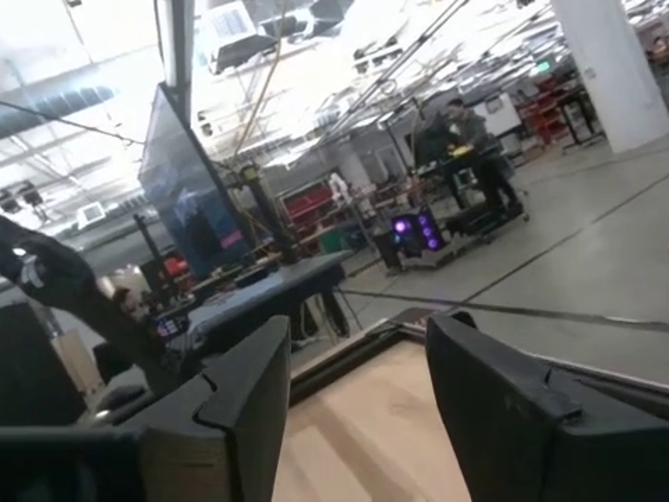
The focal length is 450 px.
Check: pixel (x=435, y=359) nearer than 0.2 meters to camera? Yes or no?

Yes.

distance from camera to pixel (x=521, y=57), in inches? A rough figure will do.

220

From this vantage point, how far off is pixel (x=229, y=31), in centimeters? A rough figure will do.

374

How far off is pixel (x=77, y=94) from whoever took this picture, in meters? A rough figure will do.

3.34

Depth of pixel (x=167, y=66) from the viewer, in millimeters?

2840

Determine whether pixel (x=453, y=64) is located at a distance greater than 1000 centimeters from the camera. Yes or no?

No.

